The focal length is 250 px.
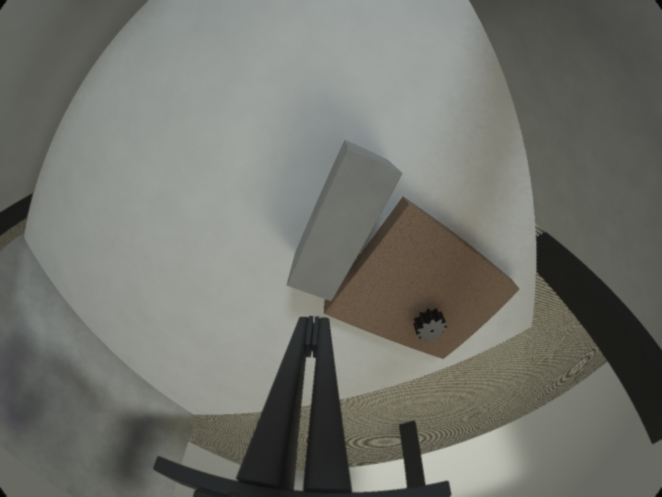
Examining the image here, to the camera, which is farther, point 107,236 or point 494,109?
point 107,236

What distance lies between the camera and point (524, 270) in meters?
0.338

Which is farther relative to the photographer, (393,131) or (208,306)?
(208,306)

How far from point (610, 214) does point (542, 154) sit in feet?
0.800

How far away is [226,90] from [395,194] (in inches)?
9.05

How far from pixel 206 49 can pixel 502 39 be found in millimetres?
620

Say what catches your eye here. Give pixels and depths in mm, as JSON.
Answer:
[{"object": "box", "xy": [419, 282], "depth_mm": 314}, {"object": "gear", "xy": [429, 325], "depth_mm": 323}, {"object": "block", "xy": [342, 219], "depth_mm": 229}]

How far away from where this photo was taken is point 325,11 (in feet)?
0.601

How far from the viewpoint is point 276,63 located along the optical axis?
8.45 inches

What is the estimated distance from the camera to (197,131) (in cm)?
24.9

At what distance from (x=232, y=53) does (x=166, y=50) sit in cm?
9.4

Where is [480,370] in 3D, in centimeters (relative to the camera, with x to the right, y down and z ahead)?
(121.6, 99.1, 165.1)

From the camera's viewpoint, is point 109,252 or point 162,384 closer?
point 109,252

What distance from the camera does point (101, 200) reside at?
28.8 cm

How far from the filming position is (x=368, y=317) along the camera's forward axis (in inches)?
13.66

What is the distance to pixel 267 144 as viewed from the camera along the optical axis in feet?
0.854

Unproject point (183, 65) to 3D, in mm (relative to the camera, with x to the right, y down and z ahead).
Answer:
(-172, -213, 206)

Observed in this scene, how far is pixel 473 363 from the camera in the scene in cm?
158.6
